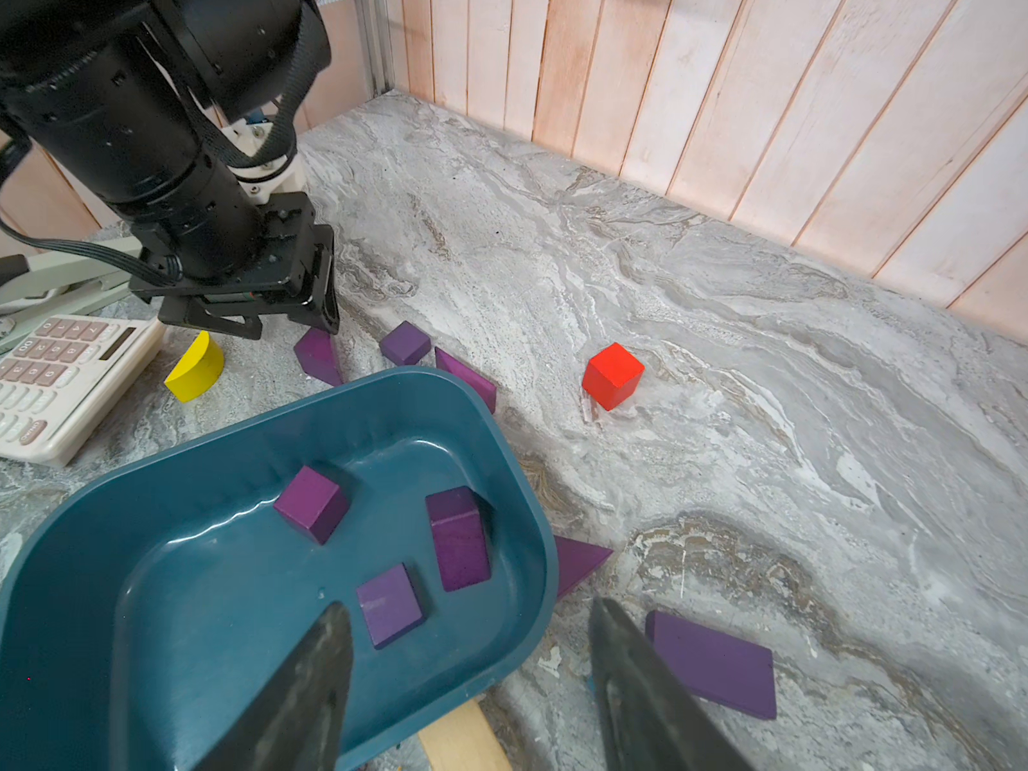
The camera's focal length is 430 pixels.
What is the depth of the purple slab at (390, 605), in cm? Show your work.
Actual size ≈ 2.9 cm
Edges: (364, 616), (415, 596)
Apparent size = √((415 − 364)² + (616 − 596)²) = 55 px
Depth = focal length × actual size ÷ apparent size = 430 × 2.9 ÷ 55 = 22.7 cm
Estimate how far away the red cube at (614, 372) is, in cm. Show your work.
Actual size ≈ 4.2 cm
Edges: (591, 396), (632, 355)
Apparent size = √((632 − 591)² + (396 − 355)²) = 58 px
Depth = focal length × actual size ÷ apparent size = 430 × 4.2 ÷ 58 = 31.1 cm
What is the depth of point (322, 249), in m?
0.272
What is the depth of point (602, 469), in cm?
30.6
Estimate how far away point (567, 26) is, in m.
0.514
